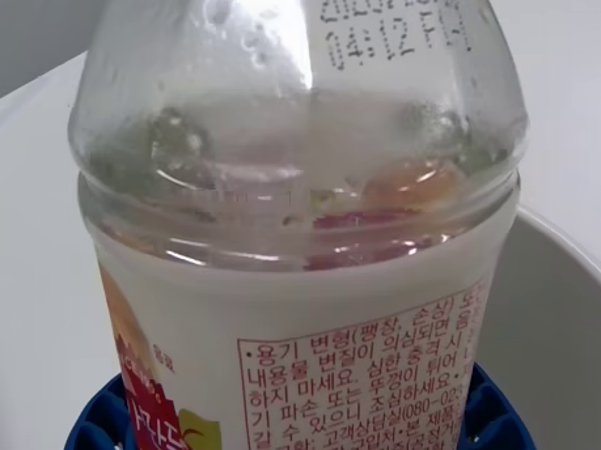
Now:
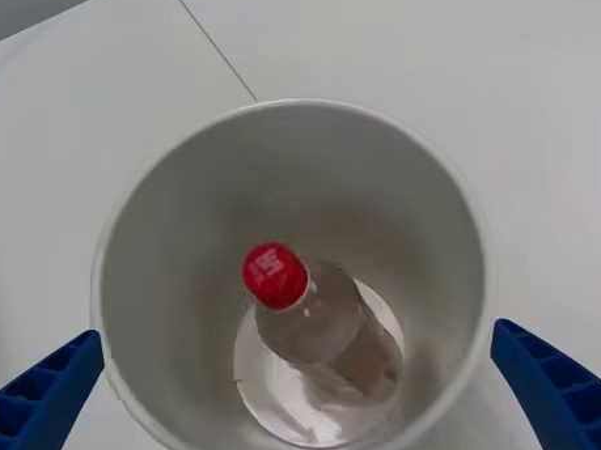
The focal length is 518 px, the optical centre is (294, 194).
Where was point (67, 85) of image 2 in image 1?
[66, 149]
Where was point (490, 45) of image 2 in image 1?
[542, 72]
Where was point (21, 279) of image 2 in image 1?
[25, 386]
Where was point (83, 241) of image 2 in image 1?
[94, 335]
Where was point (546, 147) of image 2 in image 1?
out of view
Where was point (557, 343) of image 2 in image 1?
out of view
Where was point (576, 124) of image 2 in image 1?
out of view
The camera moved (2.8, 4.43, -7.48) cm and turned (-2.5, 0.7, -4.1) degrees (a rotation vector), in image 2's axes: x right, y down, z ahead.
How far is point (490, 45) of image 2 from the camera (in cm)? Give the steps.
In image 1: (542, 72)
Lens distortion: small
Corrected for the turn = (542, 72) rotated by (2.5, -0.7, 4.1) degrees = (546, 67)
Disparity in x = 546 - 490 = 56 px
Pixels from centre = 546 - 294 = 252 px
Depth = (focal length · move right - pixels from centre · move ahead) / disparity = (518 · 2.8 - 252 · (-7.48)) / 56 = (1450.4 - (-1884.96)) / 56 = 3335.36 / 56 = 59.6 cm
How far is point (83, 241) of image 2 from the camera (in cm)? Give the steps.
In image 1: (94, 335)
Lens distortion: small
Corrected for the turn = (94, 335) rotated by (2.5, -0.7, 4.1) degrees = (80, 297)
Disparity in y = 297 - 241 = 56 px
Pixels from centre = 297 - 194 = 103 px
Depth = (focal length · move down - pixels from centre · move ahead) / disparity = (518 · 4.43 - 103 · (-7.48)) / 56 = (2294.74 - (-770.44)) / 56 = 3065.18 / 56 = 54.7 cm
